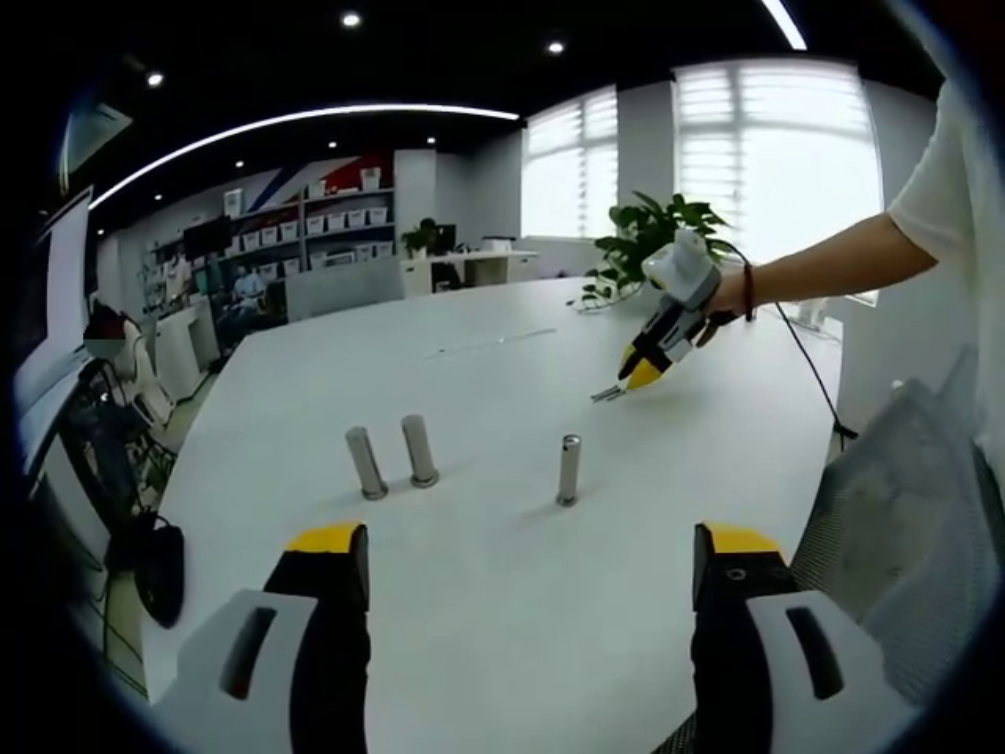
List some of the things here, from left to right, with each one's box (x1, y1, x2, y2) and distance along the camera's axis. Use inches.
- white storage bin: [259, 262, 278, 283]; 140.8 in
- white storage bin: [306, 215, 325, 236]; 146.4 in
- white storage bin: [325, 212, 347, 232]; 153.5 in
- silver metal cylinder: [345, 427, 388, 500]; 10.2 in
- white storage bin: [360, 167, 382, 192]; 155.1 in
- silver metal cylinder: [402, 415, 440, 489]; 10.1 in
- green potted plant: [402, 217, 437, 259]; 121.7 in
- white window blind: [521, 88, 617, 239]; 128.2 in
- silver metal cylinder: [556, 434, 581, 507]; 9.5 in
- green potted plant: [578, 192, 736, 308]; 33.6 in

